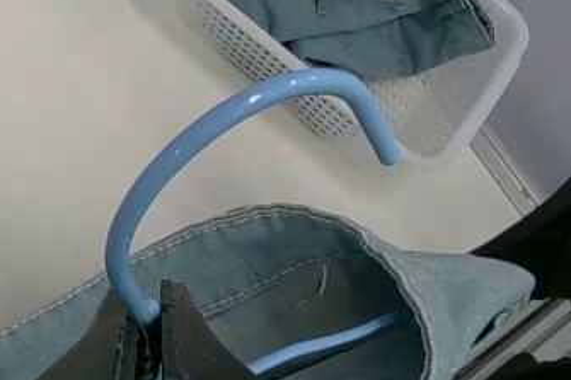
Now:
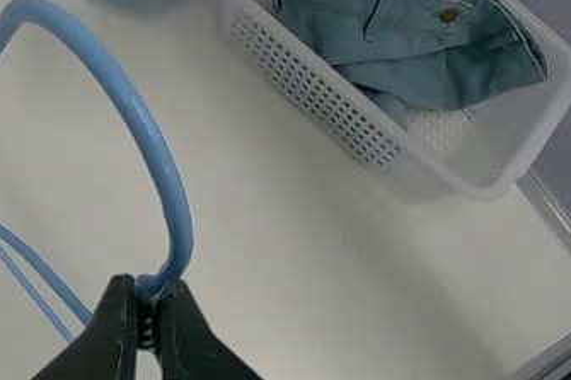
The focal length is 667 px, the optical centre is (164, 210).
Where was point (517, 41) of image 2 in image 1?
[465, 9]
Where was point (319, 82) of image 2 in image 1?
[273, 59]
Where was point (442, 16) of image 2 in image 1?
out of view
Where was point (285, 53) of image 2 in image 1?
[239, 33]
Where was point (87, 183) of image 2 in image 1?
[54, 169]
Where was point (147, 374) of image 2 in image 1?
moved
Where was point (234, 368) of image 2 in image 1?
on the gripper
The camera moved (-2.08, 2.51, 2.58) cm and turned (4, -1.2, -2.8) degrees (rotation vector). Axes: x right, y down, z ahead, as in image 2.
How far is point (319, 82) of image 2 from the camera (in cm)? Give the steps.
Match in image 1: (273, 59)
Lens distortion: small
Corrected for the turn = (273, 59) rotated by (-4, 1.2, 2.8) degrees = (292, 113)
Shift in y = 113 - 82 = 31 px
Pixels from centre = 113 - 210 = -97 px
Depth = (focal length × move down - pixels from centre × move ahead) / shift = (667 × 2.51 - (-97) × 2.58) / 31 = (1674.17 - (-250.26)) / 31 = 1924.43 / 31 = 62.1 cm
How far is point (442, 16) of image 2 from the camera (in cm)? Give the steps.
Match in image 1: out of view, so can't triangulate
Depth ≈ 66.4 cm
